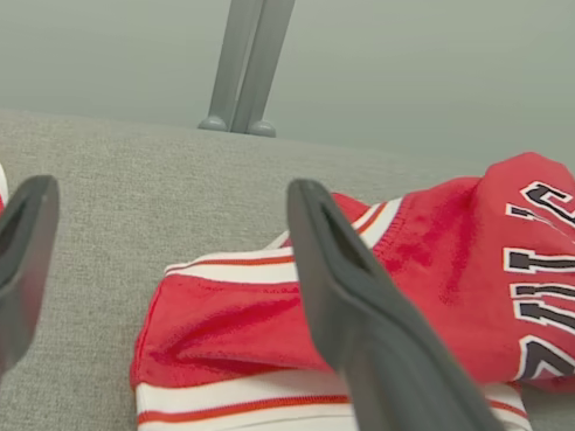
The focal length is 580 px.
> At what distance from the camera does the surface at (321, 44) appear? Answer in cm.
74.1 centimeters
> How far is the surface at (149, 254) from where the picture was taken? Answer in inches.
11.2 inches
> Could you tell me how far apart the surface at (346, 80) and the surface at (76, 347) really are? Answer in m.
0.622 meters
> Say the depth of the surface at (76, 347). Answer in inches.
8.9 inches
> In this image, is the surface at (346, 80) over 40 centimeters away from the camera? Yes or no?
yes
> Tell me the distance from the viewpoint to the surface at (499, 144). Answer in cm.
90.2 centimeters
